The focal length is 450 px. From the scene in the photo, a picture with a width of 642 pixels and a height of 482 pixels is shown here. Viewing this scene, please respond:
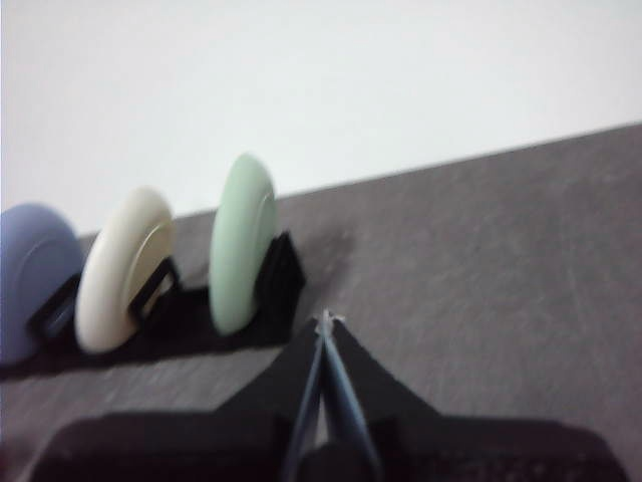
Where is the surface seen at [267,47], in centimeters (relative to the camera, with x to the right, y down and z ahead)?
(-9.6, -29.9, 70.7)

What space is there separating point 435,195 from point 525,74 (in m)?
0.224

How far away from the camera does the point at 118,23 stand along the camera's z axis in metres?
0.715

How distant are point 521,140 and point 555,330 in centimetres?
42.2

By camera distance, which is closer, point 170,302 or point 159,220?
point 159,220

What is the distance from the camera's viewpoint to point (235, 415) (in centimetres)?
5.9

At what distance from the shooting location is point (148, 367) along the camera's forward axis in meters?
0.514

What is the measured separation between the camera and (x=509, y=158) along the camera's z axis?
723 mm

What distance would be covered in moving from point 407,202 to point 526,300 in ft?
0.908

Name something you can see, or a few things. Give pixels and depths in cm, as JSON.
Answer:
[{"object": "yellow plate", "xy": [118, 269], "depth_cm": 44.3}]

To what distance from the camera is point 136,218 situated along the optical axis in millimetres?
459

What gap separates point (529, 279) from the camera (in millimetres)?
469

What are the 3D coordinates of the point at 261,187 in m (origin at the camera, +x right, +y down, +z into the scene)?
(-0.068, -0.052, 0.451)

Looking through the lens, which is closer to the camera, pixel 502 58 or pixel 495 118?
pixel 502 58

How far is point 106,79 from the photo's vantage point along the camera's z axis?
30.05 inches

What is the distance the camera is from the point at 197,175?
2.742 feet

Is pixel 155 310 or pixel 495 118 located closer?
pixel 155 310

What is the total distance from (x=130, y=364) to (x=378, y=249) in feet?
1.082
